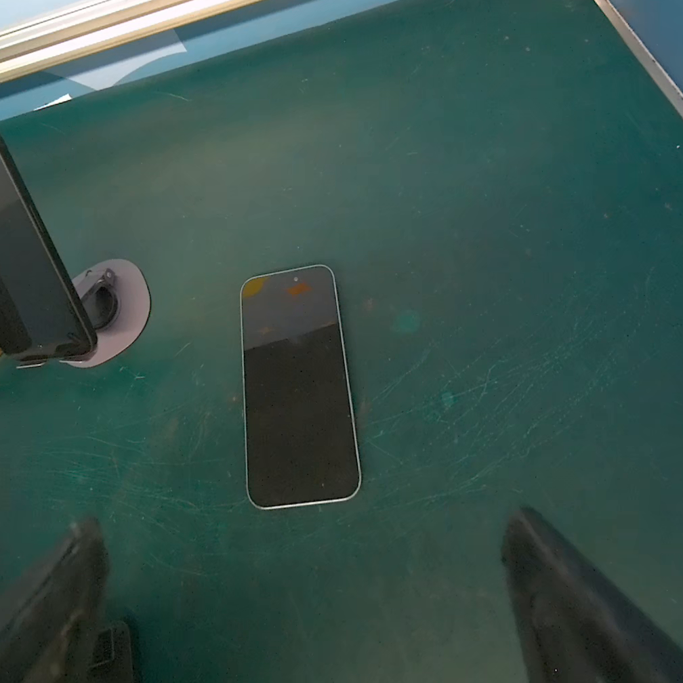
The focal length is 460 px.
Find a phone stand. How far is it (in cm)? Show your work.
Pixel: (113, 295)
Opposite edges: (102, 363), (116, 258)
Size in the image = sqrt((116 - 102)^2 + (363 - 258)^2) = 106 px
Real size ≈ 8.3 cm
Depth = focal length * real size / size in the image = 460 * 8.3 / 106 = 36.0 cm
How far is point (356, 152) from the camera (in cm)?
38.5
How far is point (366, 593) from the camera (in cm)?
25.1
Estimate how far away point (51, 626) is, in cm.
7.6
